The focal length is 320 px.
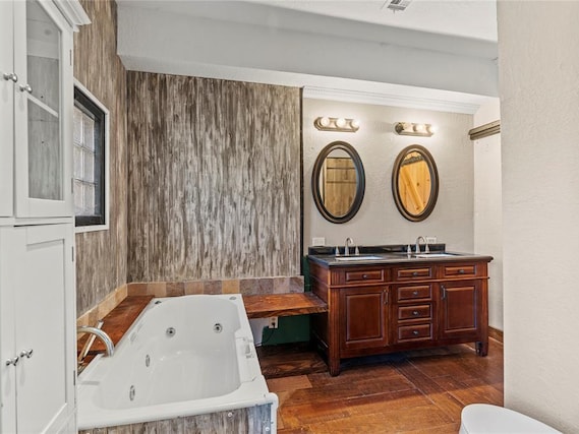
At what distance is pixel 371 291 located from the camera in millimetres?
2785

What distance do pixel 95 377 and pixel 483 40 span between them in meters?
4.06

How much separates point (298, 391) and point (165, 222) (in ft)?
6.01

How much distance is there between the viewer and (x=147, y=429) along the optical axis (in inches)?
46.7

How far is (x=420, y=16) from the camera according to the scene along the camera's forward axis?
271 centimetres

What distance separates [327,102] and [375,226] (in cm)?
144

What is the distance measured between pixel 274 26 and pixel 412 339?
303cm

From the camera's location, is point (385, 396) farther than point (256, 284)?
No

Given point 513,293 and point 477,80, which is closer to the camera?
point 513,293

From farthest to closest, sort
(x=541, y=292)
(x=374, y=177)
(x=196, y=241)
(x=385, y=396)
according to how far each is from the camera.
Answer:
(x=374, y=177) > (x=196, y=241) > (x=385, y=396) > (x=541, y=292)

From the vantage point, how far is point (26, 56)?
0.76 meters

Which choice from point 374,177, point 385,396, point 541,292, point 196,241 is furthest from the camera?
point 374,177

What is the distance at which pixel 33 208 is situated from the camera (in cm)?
76

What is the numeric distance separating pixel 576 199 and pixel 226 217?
2.48m

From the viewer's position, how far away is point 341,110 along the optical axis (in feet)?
11.2

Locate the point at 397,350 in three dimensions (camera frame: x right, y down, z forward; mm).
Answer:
(958, 1186, 2823)

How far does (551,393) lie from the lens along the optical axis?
1278 millimetres

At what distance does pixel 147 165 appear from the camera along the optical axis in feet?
9.32

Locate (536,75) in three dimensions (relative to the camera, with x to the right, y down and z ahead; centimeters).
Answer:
(101, -58, 131)

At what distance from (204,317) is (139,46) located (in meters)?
2.29

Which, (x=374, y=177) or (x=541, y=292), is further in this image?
(x=374, y=177)

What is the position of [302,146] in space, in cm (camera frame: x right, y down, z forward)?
(13, -72, 323)

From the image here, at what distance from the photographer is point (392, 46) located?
3027mm
